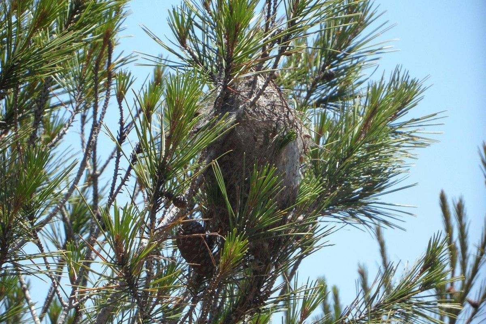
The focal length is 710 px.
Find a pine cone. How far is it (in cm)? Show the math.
Location: (195, 248)
Endpoints: (184, 222), (207, 275)
Size in pixels = sqrt((207 - 184)^2 + (275 - 222)^2) = 58 px
Real size ≈ 7.3 cm
Distance from the camera = focal length * real size / size in pixels = 710 * 7.3 / 58 = 89.4 cm
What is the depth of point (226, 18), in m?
0.843
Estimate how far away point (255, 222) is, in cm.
87.5
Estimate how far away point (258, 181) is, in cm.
85.9
